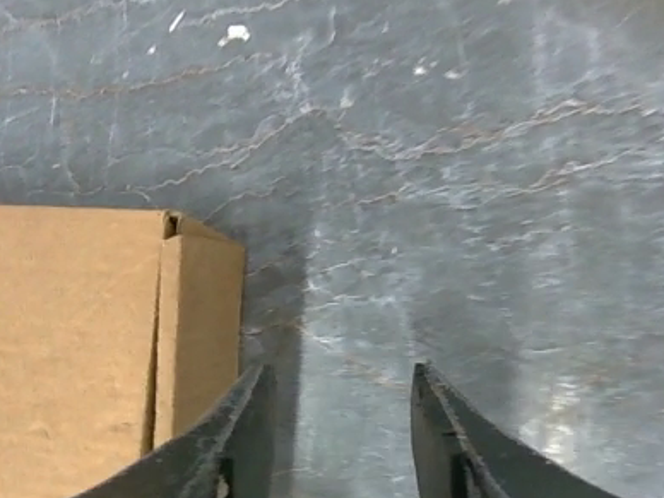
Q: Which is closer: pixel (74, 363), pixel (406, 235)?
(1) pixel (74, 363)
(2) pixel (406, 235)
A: 1
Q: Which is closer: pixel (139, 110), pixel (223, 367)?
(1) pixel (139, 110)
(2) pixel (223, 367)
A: 2
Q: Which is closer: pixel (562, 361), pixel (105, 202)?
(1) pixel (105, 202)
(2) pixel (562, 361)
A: 2
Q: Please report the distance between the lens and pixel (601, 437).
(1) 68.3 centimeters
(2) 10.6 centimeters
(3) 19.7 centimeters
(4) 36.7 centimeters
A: 3
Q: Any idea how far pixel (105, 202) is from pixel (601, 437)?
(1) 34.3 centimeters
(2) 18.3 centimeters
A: 2
